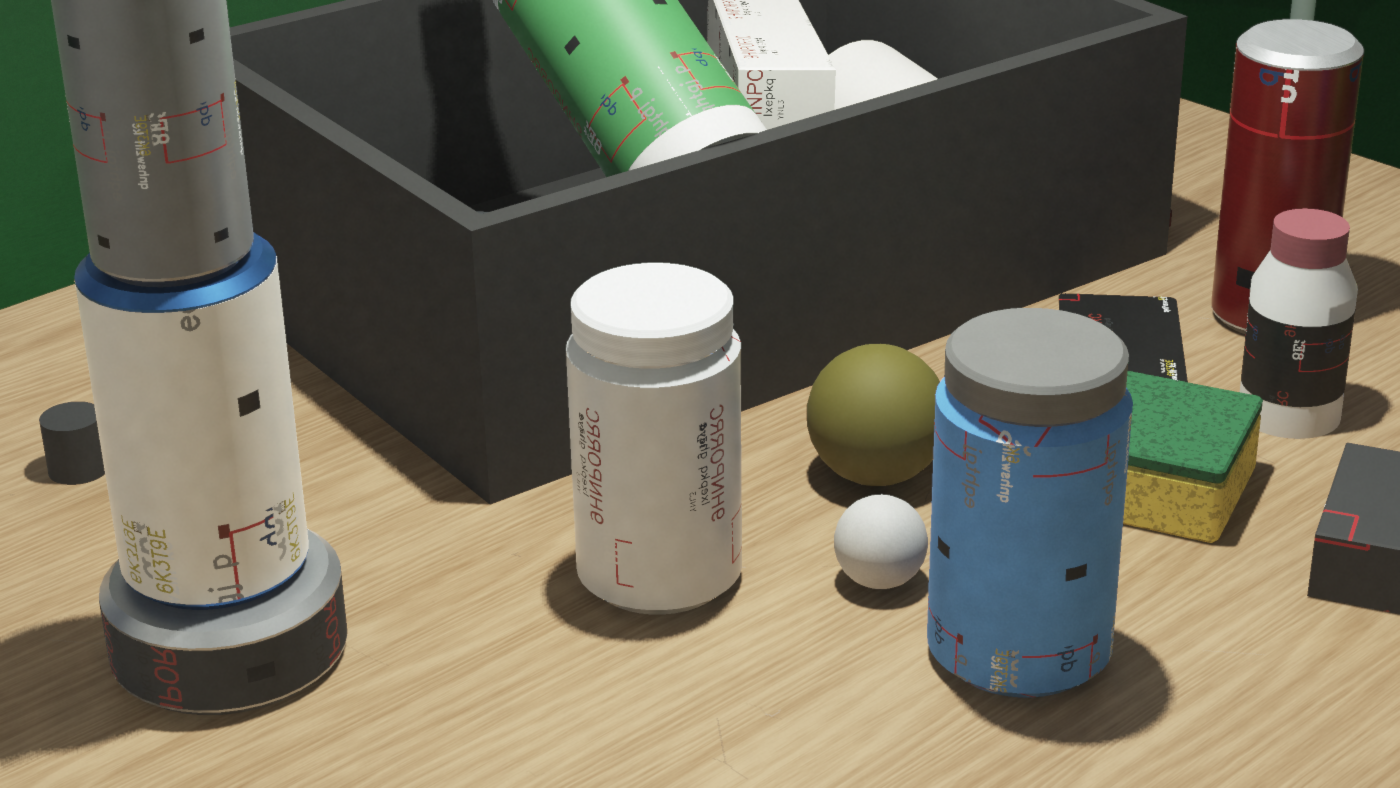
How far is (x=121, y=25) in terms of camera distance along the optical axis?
71.7 cm

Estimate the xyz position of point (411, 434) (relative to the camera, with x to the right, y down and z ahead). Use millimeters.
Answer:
(-120, 17, 987)

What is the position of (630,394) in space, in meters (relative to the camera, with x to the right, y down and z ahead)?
(-0.024, 0.000, 0.824)

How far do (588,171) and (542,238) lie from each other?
0.325 m

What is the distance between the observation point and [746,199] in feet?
3.158

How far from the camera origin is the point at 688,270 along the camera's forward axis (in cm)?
85.7

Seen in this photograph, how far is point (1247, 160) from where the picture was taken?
1024 millimetres

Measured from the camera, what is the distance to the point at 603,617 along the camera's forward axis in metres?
0.873

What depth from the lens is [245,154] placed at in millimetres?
1044

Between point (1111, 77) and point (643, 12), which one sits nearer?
point (643, 12)

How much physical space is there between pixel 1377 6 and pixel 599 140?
2.961 metres

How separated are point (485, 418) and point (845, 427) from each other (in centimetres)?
14.1

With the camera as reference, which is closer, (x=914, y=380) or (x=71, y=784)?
(x=71, y=784)

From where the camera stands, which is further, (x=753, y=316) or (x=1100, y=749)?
(x=753, y=316)

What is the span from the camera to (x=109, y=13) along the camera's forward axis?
2.346 ft

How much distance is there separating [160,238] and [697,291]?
0.193 m

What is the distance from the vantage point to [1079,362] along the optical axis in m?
0.778
